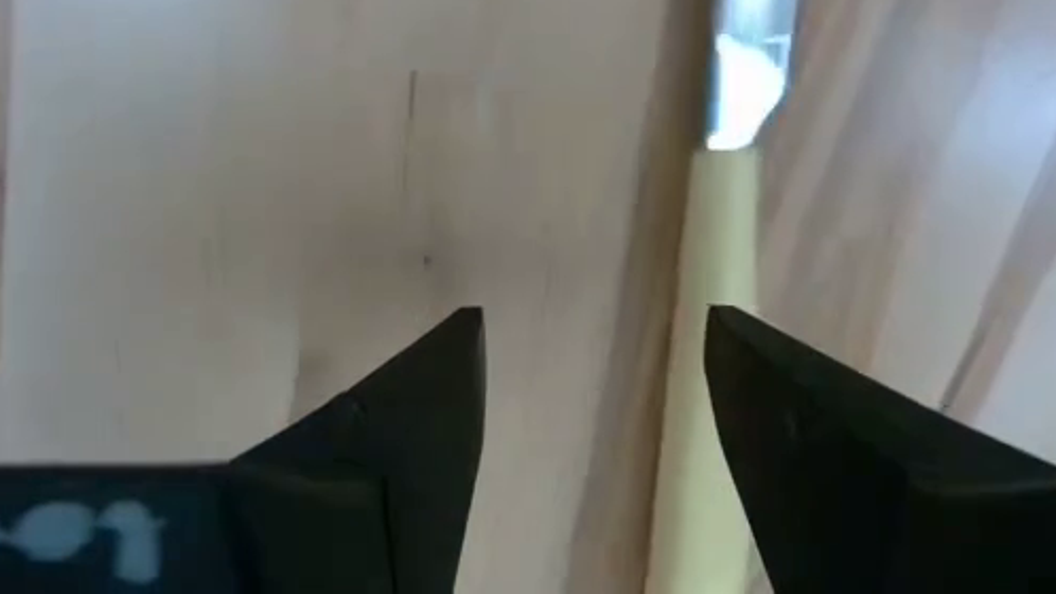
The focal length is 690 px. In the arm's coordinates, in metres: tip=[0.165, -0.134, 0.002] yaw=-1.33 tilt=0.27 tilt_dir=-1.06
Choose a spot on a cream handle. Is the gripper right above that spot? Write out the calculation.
Cream handle: pixel (698, 537)
Spot straight below the gripper: (576, 304)
Offset right in the picture ~ 0.023 m
Offset up in the picture ~ -0.049 m
Picture right, in the arm's axes = (cos(yaw), sin(yaw)) = (cos(-1.33), sin(-1.33)) = (0.238, -0.971)
Picture up, in the arm's axes = (-sin(yaw), cos(yaw)) = (0.971, 0.238)
Move = offset right * picture right + offset up * picture up = 0.023 * (0.238, -0.971) + (-0.049) * (0.971, 0.238) = (-0.042, -0.034) m
Target = tip + move = (0.165, -0.134) + (-0.042, -0.034) = (0.123, -0.168) m
Distance to move = sqrt((-0.042)**2 + (-0.034)**2) = 0.054 m
Lined up (within 0.02 m)? 0.054 >= 0.02, so no
